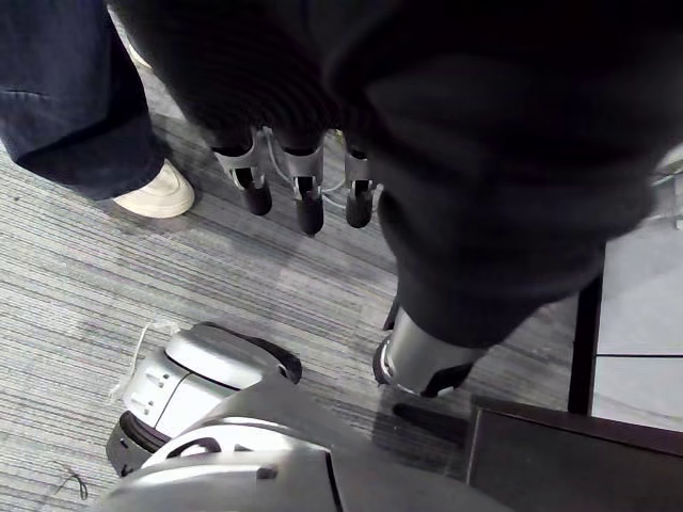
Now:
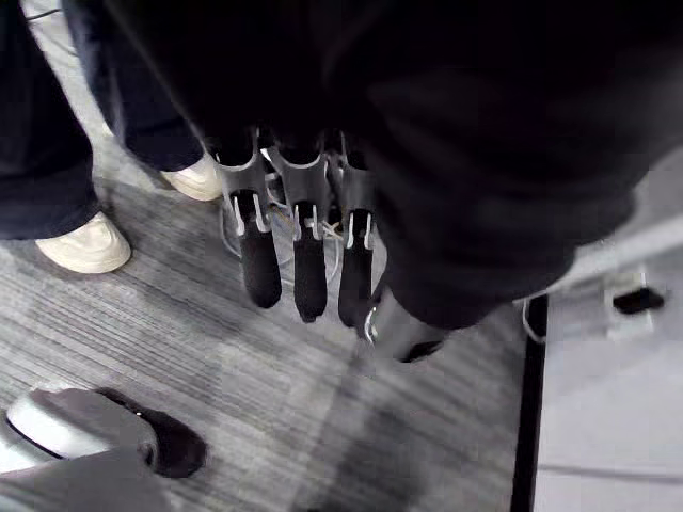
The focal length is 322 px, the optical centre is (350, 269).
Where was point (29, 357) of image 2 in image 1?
[132, 302]
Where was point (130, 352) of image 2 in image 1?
[219, 289]
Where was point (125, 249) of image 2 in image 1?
[190, 191]
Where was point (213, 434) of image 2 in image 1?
[304, 351]
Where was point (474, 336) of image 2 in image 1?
hidden
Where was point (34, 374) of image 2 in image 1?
[142, 317]
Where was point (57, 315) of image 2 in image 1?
[144, 261]
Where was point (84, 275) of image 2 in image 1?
[159, 220]
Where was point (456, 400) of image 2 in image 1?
hidden
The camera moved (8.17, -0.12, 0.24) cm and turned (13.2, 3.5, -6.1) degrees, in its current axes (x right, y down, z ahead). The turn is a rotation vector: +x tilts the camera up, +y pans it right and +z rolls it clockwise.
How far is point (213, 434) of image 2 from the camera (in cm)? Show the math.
Same point in image 1: (304, 351)
Lens distortion: small
Corrected for the turn = (304, 351) rotated by (-13.2, -3.5, 6.1) degrees = (265, 431)
Parallax in x = 265 - 213 = 52 px
Pixels from centre = 265 - 350 = -85 px
Depth = (focal length × move right - pixels from centre × move ahead) / parallax = (322 × 8.17 - (-85) × 0.24) / 52 = (2630.74 - (-20.4)) / 52 = 2651.14 / 52 = 51.0 cm
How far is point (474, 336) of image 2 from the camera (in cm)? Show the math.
Same point in image 1: hidden, so can't triangulate
Estimated depth ≈ 78.2 cm
